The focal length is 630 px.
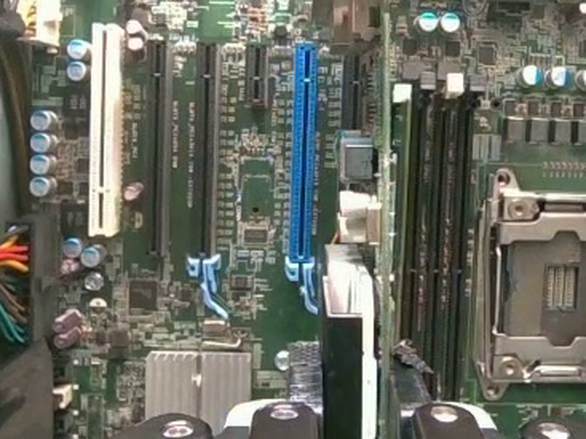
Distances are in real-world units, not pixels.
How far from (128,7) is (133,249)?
10.3cm

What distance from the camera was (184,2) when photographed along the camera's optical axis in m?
0.26

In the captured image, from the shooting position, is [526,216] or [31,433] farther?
[526,216]

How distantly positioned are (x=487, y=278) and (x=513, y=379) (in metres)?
0.05

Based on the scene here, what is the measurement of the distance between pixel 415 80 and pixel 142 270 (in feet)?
0.46

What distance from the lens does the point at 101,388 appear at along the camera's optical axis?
11.08 inches

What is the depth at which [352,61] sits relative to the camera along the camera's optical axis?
260 millimetres

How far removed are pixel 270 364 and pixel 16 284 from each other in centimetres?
10.9

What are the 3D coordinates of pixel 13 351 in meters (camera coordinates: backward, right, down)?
(-0.238, -0.102, 0.048)

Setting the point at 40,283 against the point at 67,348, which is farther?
the point at 67,348

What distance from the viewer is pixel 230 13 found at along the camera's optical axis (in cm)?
26.1

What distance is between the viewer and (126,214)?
271mm

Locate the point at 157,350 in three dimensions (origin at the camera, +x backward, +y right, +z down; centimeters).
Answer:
(-27.9, -5.8, 5.6)

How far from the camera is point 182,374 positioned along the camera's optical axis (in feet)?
0.91

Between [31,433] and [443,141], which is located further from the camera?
[443,141]

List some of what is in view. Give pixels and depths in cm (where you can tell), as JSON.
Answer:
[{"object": "gpu", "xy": [348, 337]}, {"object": "open processor socket", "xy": [561, 280], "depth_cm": 27.4}]

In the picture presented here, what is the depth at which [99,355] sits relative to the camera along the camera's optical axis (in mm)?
280

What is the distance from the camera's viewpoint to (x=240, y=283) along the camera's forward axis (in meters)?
0.27
